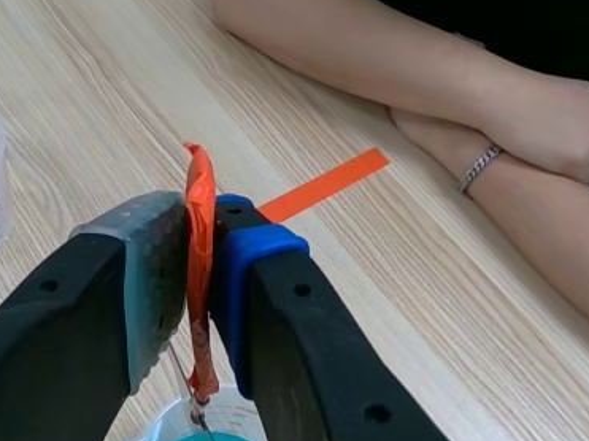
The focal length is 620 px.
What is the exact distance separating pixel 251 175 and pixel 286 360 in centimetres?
41.4

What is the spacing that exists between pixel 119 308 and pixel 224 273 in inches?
0.74

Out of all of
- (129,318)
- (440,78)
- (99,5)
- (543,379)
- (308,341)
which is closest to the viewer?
(308,341)

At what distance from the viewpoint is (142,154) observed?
19.06 inches

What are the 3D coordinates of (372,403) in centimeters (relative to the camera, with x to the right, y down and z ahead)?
(0.8, 2.0, 6.9)

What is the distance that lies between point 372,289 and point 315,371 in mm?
386

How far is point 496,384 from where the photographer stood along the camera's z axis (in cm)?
43.2

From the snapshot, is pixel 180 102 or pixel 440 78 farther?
pixel 180 102

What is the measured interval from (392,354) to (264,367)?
1.145ft

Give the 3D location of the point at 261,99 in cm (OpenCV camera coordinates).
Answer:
(-2.9, -10.6, 53.9)

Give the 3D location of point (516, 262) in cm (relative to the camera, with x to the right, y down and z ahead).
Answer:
(17.0, 3.2, 48.9)

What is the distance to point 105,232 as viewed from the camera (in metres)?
0.10

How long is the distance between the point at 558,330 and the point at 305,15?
0.31 m

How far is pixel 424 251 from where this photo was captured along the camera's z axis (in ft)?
1.58

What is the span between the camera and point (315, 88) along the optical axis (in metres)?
0.56

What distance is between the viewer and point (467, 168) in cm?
49.8

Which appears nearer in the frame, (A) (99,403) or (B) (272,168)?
(A) (99,403)

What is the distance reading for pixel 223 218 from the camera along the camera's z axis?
0.11m

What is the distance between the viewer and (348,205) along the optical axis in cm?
49.1

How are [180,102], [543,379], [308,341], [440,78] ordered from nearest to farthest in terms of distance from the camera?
[308,341] → [543,379] → [440,78] → [180,102]

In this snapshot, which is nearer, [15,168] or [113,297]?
[113,297]

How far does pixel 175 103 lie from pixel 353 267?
8.02 inches

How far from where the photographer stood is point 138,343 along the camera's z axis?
10.8 cm
